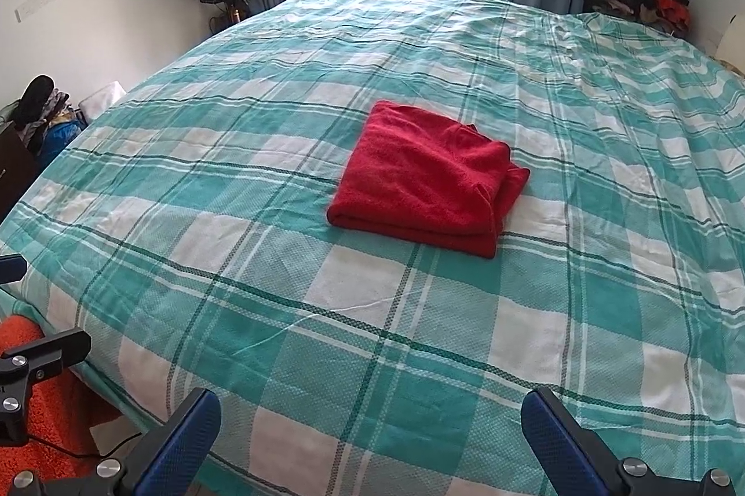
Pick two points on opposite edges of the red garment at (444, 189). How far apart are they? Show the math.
True span ≈ 19.0 cm
Endpoints: (350, 157), (508, 211)
Span in the image = √((508 - 350)² + (211 - 157)²) = 167 px
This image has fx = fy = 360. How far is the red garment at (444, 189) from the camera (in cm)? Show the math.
Distance = focal length · true span / span in the image = 360 · 19.0 / 167 = 41.0 cm
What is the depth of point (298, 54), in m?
0.653
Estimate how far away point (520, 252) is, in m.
0.357
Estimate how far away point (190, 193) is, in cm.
41.6
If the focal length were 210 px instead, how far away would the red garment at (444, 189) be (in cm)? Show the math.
Distance = focal length · true span / span in the image = 210 · 19.0 / 167 = 23.9 cm
